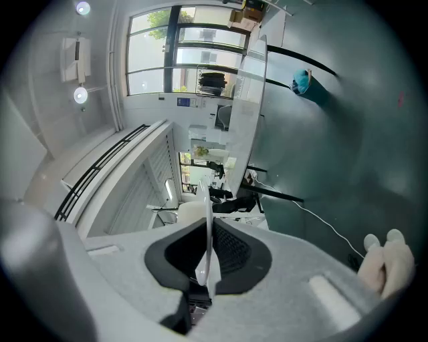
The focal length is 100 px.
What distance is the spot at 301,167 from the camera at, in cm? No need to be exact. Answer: 84 cm.
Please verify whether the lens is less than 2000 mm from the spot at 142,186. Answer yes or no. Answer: No.
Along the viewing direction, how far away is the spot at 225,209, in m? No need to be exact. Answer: 1.48 m.
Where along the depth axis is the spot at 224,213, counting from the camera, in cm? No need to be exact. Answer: 134 cm.
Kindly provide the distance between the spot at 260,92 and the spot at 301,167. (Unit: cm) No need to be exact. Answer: 87 cm.
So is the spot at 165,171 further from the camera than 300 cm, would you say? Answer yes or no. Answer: Yes.
